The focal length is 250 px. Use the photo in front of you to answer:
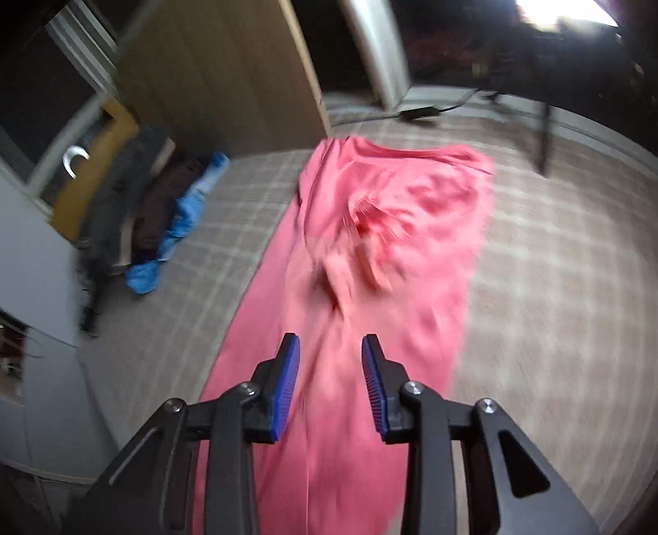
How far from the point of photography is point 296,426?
0.23 meters

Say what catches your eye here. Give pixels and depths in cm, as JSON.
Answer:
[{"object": "wooden panel", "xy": [230, 82], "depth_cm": 32.4}, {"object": "charger", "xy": [419, 110], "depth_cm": 37.0}]

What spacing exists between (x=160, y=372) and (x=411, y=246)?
43.6 centimetres

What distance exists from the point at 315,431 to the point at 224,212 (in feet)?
1.33

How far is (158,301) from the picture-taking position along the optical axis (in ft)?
1.37

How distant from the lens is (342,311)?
278mm

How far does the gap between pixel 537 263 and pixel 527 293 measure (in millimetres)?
41

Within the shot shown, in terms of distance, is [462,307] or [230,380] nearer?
[462,307]

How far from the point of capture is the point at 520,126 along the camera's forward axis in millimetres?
295

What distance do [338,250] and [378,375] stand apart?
0.24 meters

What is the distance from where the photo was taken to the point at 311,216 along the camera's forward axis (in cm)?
34.9

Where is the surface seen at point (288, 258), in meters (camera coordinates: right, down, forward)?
(-0.054, -0.018, 0.341)

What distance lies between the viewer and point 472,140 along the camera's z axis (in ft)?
1.05

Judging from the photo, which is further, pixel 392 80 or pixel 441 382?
pixel 392 80

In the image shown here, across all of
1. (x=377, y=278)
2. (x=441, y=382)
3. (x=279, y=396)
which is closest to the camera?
(x=279, y=396)

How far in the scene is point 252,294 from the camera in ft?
1.10

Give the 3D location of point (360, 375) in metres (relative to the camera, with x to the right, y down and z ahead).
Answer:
(0.034, 0.105, 0.239)

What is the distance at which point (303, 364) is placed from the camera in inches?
10.44
